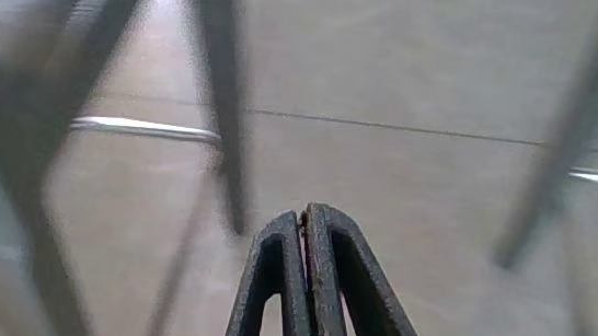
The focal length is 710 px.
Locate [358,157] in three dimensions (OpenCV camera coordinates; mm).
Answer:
(88, -13, 1073)

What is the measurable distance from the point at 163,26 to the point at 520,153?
0.64 m

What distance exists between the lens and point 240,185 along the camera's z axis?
0.88 metres

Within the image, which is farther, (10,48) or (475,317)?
(475,317)

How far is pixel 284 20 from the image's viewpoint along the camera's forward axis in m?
1.29

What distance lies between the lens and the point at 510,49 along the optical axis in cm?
124.0

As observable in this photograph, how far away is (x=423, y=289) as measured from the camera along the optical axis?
3.021 ft

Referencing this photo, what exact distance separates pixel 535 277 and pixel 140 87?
2.198 feet

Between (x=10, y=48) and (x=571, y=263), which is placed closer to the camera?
(x=10, y=48)

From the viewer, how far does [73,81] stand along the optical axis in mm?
361

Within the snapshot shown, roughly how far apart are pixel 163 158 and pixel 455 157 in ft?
1.43

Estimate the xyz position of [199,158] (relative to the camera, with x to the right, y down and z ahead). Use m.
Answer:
(-0.149, -0.012, 1.061)

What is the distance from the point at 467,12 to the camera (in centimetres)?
130.5

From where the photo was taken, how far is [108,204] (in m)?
0.99

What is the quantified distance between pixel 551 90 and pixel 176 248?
655 millimetres

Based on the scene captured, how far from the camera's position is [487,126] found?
112.2cm

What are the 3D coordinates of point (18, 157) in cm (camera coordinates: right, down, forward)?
(-12.3, -0.5, 30.5)

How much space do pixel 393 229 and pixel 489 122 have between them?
0.27 meters

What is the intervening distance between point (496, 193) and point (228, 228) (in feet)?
1.27

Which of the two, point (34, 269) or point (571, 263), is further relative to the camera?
point (571, 263)

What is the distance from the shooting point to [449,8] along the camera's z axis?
4.309ft
